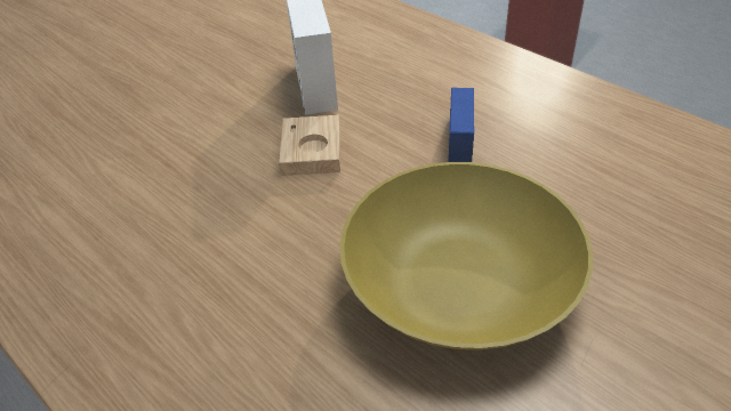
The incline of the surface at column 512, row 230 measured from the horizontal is 33°.
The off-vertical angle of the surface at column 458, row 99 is 90°.
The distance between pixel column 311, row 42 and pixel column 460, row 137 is 16 cm.
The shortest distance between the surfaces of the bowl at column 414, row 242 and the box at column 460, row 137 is 5 cm.
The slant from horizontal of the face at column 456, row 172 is 62°.
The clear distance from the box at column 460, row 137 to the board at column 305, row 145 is 9 cm.
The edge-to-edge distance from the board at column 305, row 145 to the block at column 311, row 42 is 2 cm.
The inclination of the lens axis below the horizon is 44°.
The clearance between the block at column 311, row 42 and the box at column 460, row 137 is 11 cm.
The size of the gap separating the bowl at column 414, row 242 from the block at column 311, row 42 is 15 cm.
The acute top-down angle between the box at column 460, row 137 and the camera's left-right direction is 84°.
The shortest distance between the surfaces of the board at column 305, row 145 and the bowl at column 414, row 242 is 7 cm.
